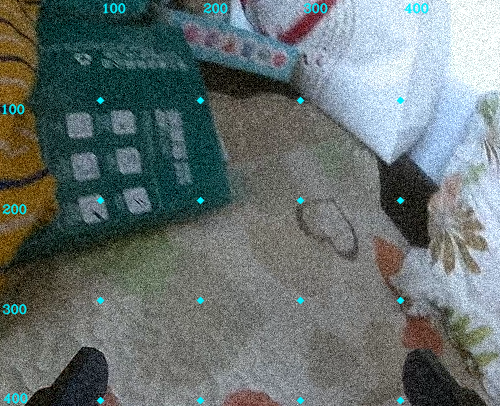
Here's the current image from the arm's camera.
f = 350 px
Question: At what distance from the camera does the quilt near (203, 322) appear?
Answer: The z-distance from the camera to the quilt near (203, 322) is 26.6 cm.

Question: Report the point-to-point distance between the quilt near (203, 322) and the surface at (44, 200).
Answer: distance from the quilt near (203, 322) to the surface at (44, 200) is roughly 15.7 cm

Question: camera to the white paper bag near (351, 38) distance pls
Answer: The z-distance from the camera to the white paper bag near (351, 38) is 48.4 cm.

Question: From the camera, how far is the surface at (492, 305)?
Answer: In this image, the depth of the surface at (492, 305) is roughly 42.0 cm.

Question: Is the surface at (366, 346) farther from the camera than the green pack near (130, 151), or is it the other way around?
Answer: Comparing the green pack near (130, 151) and the surface at (366, 346), the more distant object is the surface at (366, 346).

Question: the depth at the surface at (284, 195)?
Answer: Measured from the camera, the surface at (284, 195) is 45.9 cm away.

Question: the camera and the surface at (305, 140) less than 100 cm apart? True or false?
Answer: True.

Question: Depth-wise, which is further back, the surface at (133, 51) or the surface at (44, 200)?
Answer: Ranking the surface at (133, 51) and the surface at (44, 200) by depth, the farther comes out as the surface at (133, 51).

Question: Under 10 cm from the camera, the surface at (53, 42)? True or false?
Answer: False.

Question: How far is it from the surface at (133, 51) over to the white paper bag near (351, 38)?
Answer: The white paper bag near (351, 38) lies at a distance from the surface at (133, 51) of about 34.0 cm.

